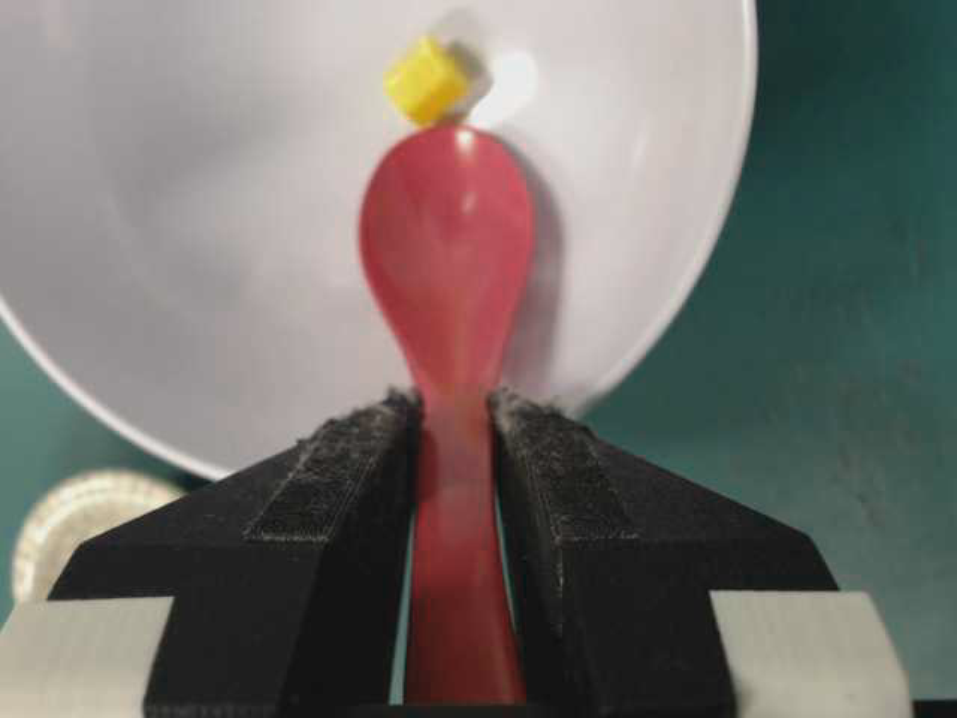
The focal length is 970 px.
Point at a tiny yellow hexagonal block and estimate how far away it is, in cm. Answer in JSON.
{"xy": [426, 78], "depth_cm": 20.9}
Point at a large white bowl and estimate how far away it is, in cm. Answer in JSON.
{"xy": [180, 226], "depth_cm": 21.8}
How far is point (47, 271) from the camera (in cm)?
19.7
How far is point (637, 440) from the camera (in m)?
0.239
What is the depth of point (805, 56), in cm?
22.3
